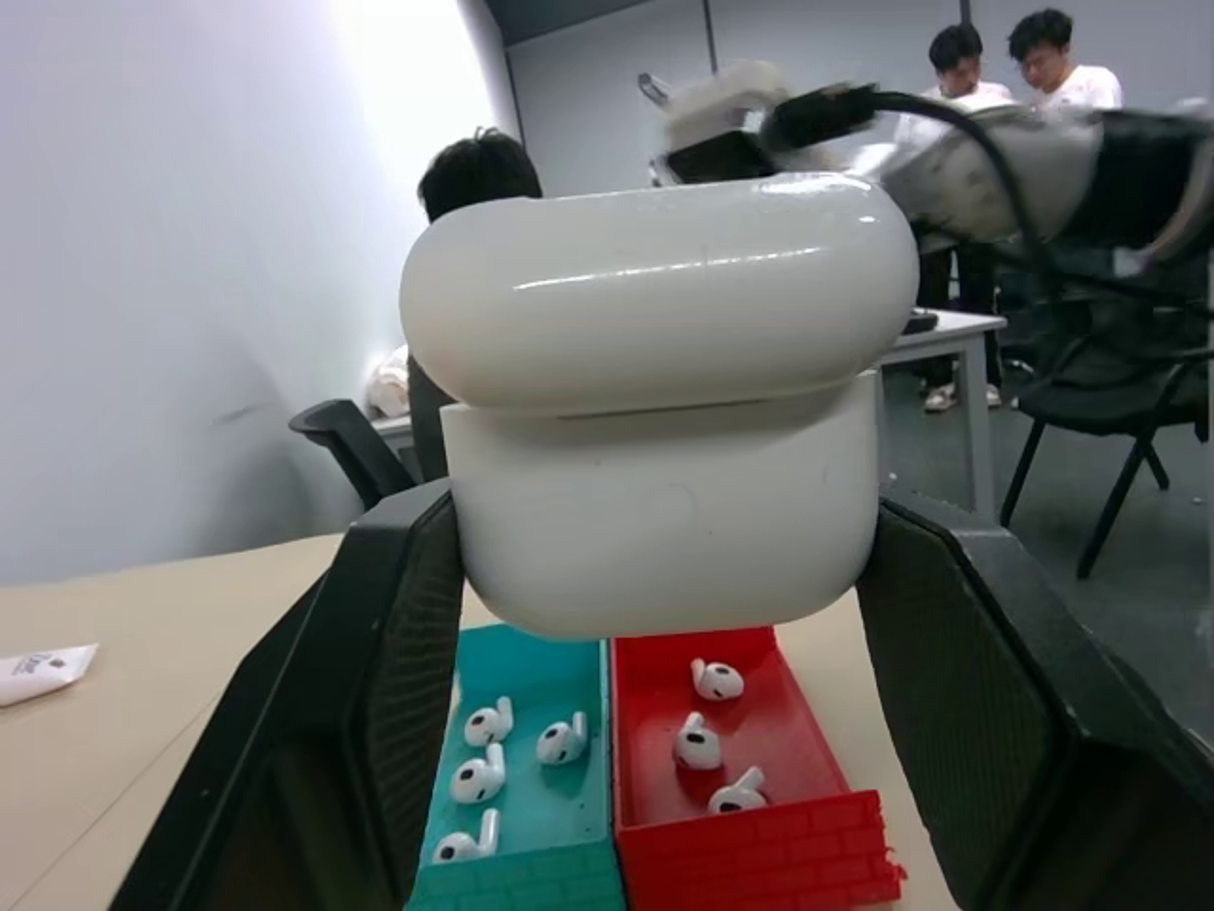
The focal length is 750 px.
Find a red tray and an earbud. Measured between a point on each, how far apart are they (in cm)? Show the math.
Red tray: pixel (807, 853), depth ≈ 21.6 cm
Earbud: pixel (478, 779), depth ≈ 30.2 cm
Gap across the image ≈ 11.1 cm
Depth gap = 30.2 − 21.6 = 8.6 cm
Total distance = √(gap across the image² + depth gap²) = √(11.1² + 8.6²) = 14.0 cm
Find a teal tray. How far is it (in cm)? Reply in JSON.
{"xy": [554, 862], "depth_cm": 21.2}
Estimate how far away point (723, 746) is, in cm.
31.1
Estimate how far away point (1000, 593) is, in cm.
6.8
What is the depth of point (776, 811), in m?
0.212
